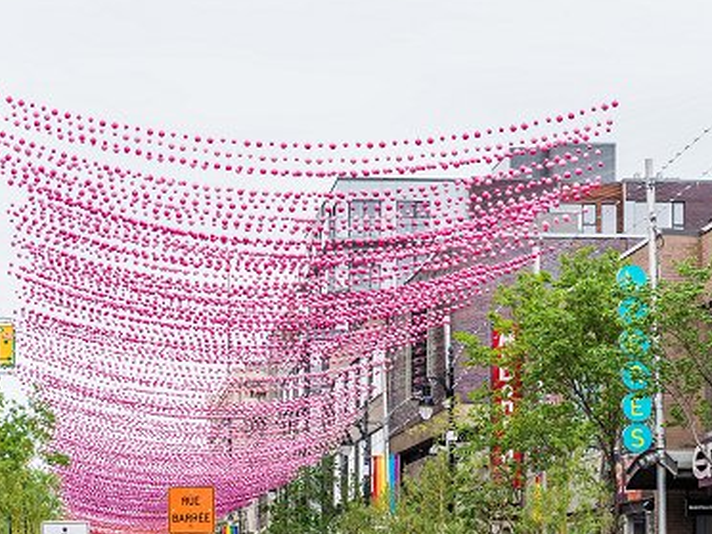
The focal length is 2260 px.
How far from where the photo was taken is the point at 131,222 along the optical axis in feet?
110

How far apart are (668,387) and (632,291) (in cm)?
247

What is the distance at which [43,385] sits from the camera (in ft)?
201

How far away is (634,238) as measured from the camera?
73.6 metres

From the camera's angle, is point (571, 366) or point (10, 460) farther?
point (10, 460)

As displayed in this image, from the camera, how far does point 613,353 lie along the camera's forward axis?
36889mm

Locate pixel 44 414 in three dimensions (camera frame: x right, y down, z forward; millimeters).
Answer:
(-9807, 4647, 71336)

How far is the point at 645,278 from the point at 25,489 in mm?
38663

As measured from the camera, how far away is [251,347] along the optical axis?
47.3 m

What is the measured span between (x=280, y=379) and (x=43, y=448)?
18890 millimetres

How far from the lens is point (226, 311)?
4097 centimetres

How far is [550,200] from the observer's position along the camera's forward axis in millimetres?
36611

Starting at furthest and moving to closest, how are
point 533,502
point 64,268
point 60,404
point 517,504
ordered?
1. point 60,404
2. point 517,504
3. point 533,502
4. point 64,268

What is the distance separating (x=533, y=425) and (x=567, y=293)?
4.12 metres

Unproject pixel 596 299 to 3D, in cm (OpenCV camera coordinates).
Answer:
(411, 56, 3861)

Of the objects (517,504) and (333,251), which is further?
(517,504)

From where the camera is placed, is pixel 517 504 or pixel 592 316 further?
pixel 517 504

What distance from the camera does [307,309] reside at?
42326 millimetres

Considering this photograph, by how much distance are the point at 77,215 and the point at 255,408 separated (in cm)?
4148

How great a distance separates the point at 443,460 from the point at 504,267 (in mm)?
22891

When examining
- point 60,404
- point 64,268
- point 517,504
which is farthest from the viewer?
point 60,404

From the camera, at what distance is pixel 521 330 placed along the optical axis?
132ft

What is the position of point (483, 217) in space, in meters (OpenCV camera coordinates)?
(2.02, -0.79, 35.87)
